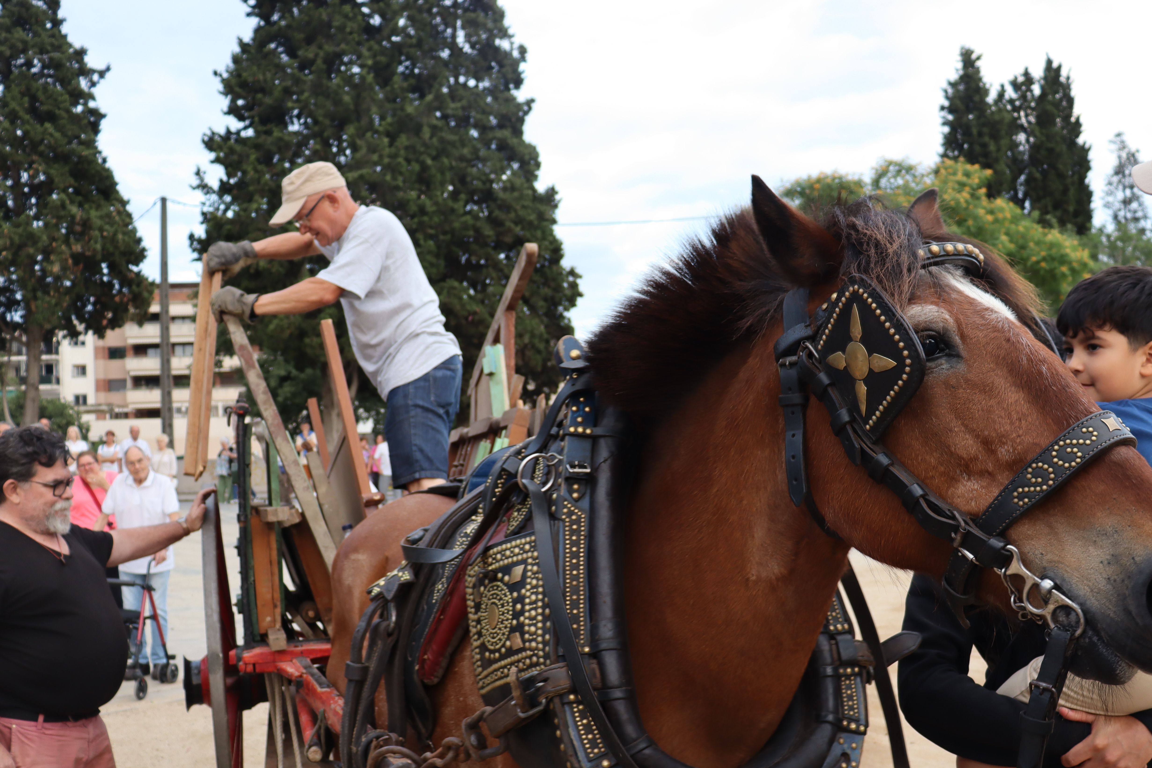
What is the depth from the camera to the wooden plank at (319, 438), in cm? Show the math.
Edges: (311, 397), (327, 469)
Actual size across the line of sight ~ 34.5 cm
Size in pixels = sqrt((327 - 311)**2 + (469 - 397)**2) = 74 px
Focal length ~ 920 px
Distance from the camera = focal length * actual size / size in pixels = 920 * 34.5 / 74 = 428.9 cm
